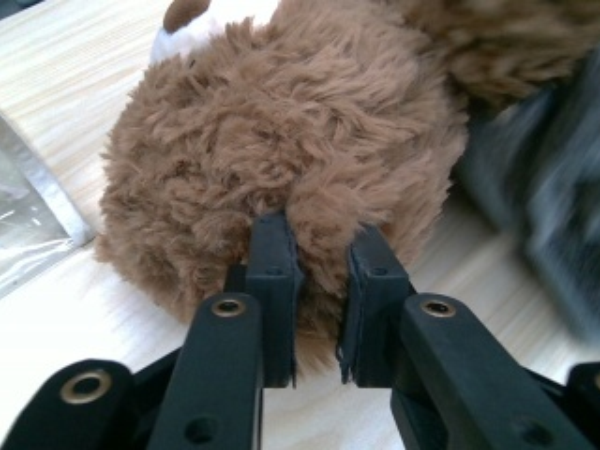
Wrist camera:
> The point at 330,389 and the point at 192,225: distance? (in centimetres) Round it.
11 centimetres
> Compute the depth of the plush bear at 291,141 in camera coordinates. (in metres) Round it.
0.10 metres
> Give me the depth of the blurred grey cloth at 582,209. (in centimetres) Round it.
17 centimetres
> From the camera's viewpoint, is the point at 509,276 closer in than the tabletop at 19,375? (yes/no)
No
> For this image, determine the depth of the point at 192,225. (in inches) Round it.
4 inches
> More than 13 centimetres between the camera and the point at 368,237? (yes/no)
No
